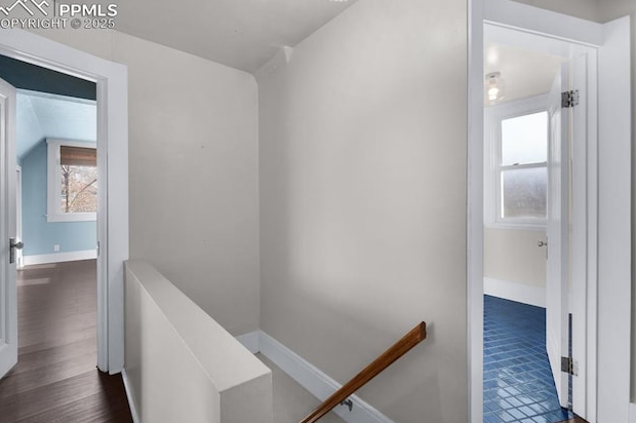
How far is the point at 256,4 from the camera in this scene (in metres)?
1.95

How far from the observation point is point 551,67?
3.03m

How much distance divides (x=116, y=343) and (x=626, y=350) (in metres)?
3.09

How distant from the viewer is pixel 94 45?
211 cm

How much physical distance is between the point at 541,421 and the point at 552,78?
3.20m

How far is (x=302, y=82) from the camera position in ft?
7.93

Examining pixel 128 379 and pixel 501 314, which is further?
pixel 501 314

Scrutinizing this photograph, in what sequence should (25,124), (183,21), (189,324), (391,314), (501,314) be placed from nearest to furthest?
(189,324) < (391,314) < (183,21) < (501,314) < (25,124)

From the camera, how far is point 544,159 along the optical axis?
3855 mm

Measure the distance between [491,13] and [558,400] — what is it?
238cm

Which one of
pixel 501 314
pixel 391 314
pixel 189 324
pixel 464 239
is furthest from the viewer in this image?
pixel 501 314

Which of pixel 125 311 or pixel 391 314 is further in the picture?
pixel 125 311

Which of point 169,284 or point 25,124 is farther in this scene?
point 25,124

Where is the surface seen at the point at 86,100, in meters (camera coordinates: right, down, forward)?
(-2.60, -1.25, 3.54)

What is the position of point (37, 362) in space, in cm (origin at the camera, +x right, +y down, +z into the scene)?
(-207, 112, 233)

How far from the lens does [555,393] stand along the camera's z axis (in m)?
2.17

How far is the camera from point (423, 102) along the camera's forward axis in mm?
1567

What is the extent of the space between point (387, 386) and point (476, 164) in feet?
4.23

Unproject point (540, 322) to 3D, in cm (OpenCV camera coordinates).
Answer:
(236, 118, 337)

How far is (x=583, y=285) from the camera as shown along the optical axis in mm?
1843

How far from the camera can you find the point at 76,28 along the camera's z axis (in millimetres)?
2010

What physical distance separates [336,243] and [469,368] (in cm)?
103

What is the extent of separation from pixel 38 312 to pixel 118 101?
2.76 meters
